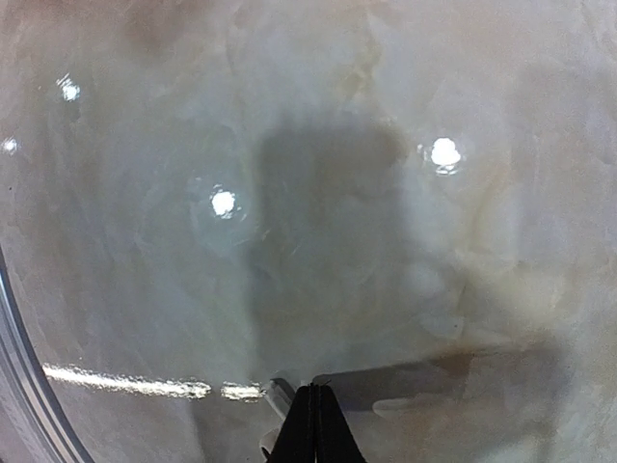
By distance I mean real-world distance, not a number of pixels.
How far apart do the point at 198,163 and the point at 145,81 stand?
3.7 centimetres

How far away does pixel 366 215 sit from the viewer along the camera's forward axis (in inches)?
3.27

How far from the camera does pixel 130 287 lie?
0.106m

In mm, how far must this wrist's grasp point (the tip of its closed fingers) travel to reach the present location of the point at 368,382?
18

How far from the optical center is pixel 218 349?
0.332ft

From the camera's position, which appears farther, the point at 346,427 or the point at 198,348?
the point at 198,348

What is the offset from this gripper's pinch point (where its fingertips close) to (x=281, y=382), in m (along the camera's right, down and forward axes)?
(-0.010, -0.004, 0.004)

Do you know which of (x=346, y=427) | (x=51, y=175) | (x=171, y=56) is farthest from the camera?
(x=51, y=175)

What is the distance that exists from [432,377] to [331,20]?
105 mm

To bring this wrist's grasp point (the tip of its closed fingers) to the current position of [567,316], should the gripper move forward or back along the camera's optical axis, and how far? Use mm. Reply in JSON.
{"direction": "back", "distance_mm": 20}

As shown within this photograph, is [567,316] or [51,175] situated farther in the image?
[51,175]

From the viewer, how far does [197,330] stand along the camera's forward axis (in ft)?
0.334

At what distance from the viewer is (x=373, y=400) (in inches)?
3.59

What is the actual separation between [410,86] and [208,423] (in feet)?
0.439

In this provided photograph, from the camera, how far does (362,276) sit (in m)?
0.086

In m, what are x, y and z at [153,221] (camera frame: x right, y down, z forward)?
(-0.051, -0.003, 0.099)

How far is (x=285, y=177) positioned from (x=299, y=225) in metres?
0.013

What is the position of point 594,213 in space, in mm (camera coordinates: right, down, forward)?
(79, -5, 67)

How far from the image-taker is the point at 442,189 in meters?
0.077

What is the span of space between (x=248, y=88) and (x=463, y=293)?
0.081 meters

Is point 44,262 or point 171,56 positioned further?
point 44,262

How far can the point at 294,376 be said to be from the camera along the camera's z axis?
9.6 centimetres

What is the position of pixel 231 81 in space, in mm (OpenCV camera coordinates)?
(-22, -42, 85)

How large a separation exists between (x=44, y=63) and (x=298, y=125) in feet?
0.429

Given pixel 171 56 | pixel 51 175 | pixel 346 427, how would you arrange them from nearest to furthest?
pixel 346 427 < pixel 171 56 < pixel 51 175

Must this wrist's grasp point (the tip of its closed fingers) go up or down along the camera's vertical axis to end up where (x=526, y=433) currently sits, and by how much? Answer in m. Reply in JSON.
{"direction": "down", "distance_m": 0.017}

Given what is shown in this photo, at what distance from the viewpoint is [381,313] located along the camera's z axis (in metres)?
0.086
